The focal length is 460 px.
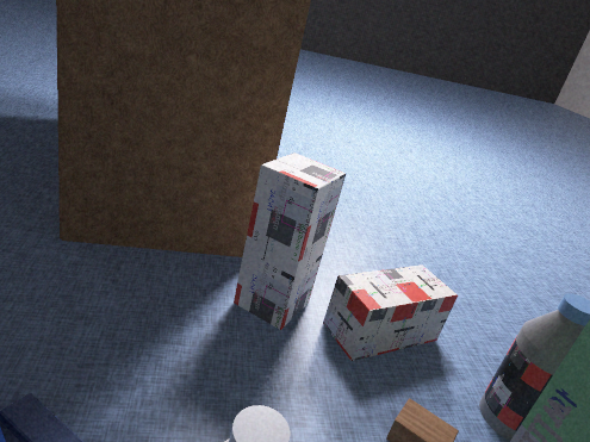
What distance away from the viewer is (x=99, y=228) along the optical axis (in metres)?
0.584

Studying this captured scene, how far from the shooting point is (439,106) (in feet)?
7.020

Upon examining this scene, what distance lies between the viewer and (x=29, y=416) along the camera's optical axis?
1.163 feet

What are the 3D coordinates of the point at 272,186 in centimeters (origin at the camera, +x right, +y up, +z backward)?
(-2.4, 3.6, -47.0)

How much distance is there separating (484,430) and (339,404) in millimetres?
151

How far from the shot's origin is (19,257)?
0.536m

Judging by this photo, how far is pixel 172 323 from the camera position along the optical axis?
49.7 centimetres

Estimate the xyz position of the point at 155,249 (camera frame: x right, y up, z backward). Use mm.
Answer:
(-188, -38, -613)

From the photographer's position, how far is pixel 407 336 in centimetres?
53.5

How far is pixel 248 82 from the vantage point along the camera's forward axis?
0.526 metres

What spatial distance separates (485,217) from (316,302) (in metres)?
0.569

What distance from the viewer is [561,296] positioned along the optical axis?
75.1 cm

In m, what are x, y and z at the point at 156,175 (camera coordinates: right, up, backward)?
(-0.172, 0.056, -0.563)

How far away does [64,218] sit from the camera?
570 mm

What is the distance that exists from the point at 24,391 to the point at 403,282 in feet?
1.296
